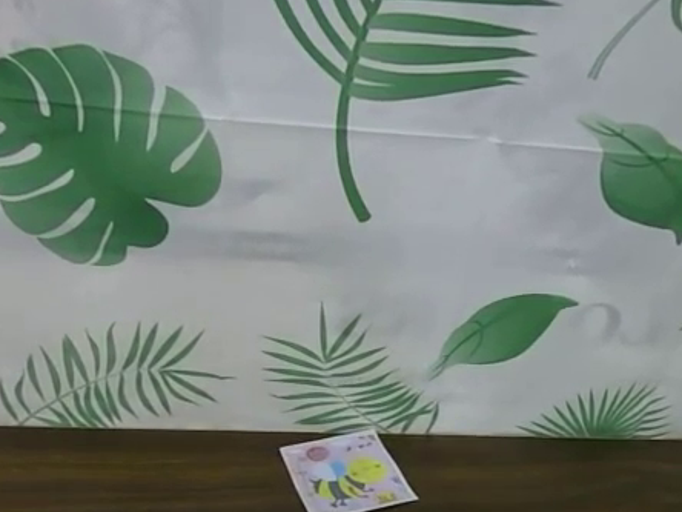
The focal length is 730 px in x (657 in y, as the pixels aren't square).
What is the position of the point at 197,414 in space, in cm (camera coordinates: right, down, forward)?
(-11.2, 13.7, 56.5)

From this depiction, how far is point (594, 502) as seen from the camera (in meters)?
0.549

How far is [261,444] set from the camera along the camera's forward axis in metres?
0.569

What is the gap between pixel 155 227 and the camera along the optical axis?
0.487 m

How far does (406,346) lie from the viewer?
0.555 m

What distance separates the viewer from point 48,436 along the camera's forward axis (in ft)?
1.860

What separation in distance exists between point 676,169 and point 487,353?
0.195 m

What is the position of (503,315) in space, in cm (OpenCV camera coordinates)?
(12.3, 5.1, 55.0)

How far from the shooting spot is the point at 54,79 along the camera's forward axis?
445 millimetres

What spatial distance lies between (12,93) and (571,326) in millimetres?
410

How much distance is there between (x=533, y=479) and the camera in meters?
0.570

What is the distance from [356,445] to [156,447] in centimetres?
15.7

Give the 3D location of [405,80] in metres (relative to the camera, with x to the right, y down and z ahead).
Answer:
(0.039, -0.111, 0.455)

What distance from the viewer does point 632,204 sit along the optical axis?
0.508 metres

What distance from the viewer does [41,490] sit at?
50.9 centimetres

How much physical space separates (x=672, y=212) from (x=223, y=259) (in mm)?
312

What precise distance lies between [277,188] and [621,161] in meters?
0.226

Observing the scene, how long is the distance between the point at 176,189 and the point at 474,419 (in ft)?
1.024
